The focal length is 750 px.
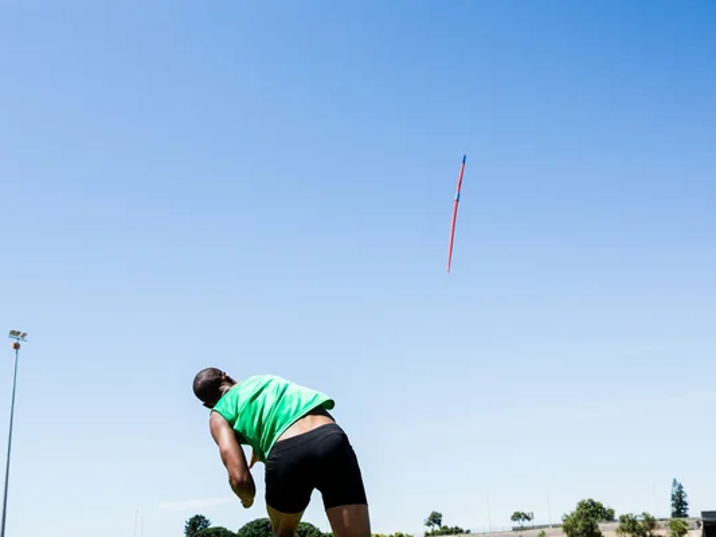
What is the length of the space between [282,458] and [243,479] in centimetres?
25

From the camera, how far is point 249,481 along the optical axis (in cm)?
420

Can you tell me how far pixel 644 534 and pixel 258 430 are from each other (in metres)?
86.0

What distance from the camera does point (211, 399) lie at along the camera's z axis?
488cm

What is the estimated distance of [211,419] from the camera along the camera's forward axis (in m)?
4.61

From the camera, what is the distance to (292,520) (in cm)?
454

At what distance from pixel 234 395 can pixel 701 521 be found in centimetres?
8380

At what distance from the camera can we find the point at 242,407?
458 centimetres

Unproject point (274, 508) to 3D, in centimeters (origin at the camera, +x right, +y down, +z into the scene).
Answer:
(-50, 144, 446)

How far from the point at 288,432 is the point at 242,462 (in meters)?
0.31

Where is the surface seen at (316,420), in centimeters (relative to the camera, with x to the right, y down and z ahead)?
(-25, 91, 442)

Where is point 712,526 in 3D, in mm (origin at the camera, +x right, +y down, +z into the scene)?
(35466, 25925, 74698)

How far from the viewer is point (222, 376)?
492cm

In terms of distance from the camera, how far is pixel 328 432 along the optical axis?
429 cm

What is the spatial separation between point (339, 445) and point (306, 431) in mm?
220

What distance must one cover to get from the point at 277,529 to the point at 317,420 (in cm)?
79

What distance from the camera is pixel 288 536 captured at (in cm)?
466

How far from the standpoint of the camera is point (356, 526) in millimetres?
4128
